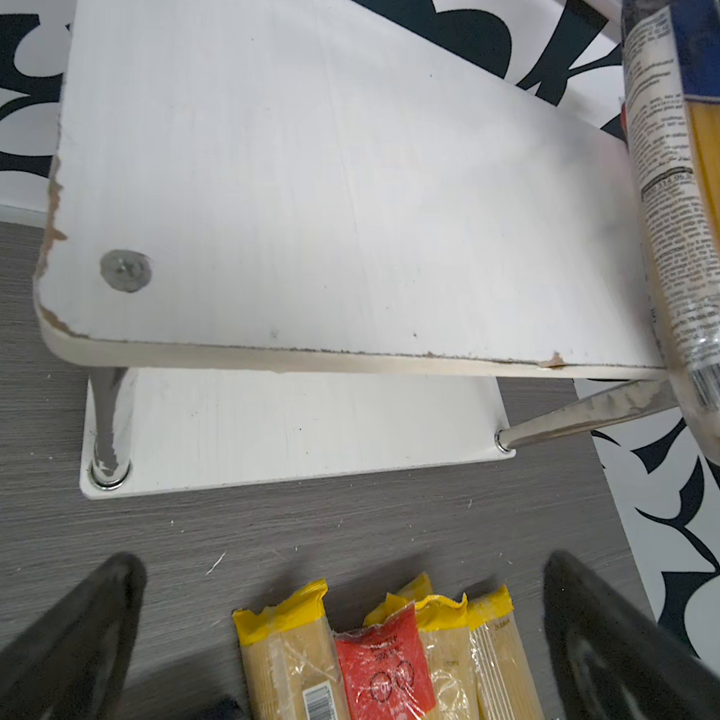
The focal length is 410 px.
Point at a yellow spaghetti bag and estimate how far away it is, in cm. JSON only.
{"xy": [287, 642], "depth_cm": 36.7}
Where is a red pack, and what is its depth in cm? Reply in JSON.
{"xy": [381, 655], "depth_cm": 38.2}
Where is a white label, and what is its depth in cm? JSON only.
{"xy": [320, 699], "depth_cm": 35.4}
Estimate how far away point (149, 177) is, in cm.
12.2
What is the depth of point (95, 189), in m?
0.113
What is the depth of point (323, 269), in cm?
14.0
